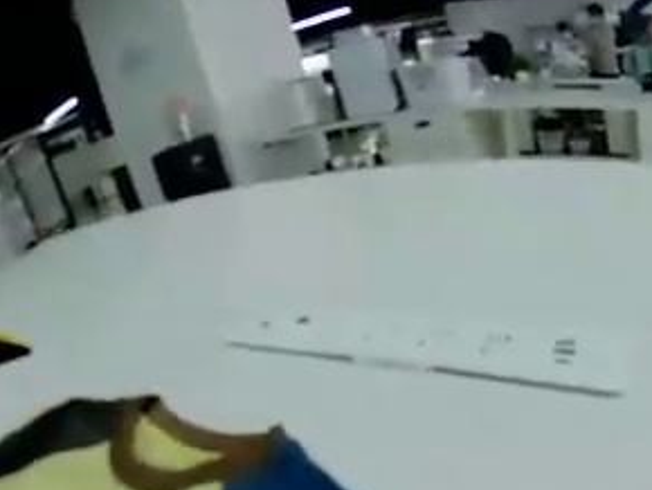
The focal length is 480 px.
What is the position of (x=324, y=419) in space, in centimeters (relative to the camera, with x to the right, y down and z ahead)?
(0.0, 10.1, 26.1)

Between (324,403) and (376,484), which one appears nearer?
(376,484)

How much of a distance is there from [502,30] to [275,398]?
6201 millimetres

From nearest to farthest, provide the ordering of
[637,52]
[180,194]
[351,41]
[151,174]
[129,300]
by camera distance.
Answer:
[129,300], [351,41], [180,194], [151,174], [637,52]

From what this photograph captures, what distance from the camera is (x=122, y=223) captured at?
1.295 metres

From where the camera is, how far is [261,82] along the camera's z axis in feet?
9.529

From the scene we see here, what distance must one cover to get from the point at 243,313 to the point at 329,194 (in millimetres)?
422

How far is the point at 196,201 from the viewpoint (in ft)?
3.863

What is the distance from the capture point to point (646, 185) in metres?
0.559

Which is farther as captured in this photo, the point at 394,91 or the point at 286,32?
the point at 286,32

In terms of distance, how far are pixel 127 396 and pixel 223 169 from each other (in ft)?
8.041

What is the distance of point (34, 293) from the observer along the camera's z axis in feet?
2.758

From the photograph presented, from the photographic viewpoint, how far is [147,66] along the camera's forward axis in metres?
2.710

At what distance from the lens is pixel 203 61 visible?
8.338ft

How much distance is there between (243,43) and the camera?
279.2 cm

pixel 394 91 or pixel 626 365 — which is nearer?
pixel 626 365

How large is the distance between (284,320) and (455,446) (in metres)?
0.208

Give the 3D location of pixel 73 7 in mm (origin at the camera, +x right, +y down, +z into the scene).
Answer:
(-1757, -1897, 2841)

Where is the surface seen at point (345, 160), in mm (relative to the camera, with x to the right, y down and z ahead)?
(132, -591, 3261)

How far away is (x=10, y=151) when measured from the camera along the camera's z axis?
5.007 meters

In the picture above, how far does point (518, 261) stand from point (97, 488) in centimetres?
37.8

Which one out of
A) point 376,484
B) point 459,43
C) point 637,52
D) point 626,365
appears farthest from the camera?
point 459,43

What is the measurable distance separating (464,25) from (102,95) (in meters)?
4.479
